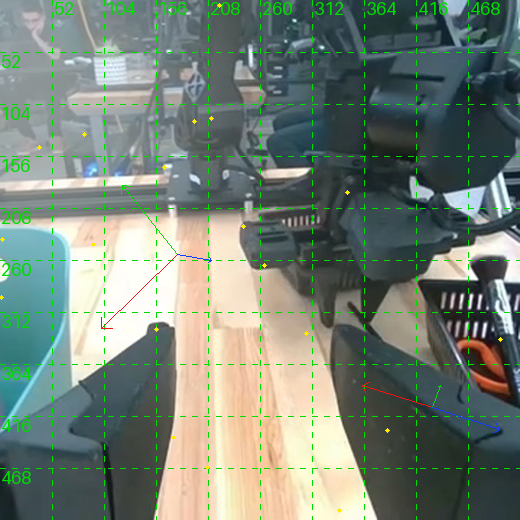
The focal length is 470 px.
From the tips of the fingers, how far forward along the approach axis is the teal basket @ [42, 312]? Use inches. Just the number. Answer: 8.4
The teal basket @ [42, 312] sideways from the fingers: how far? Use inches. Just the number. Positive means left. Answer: +5.5
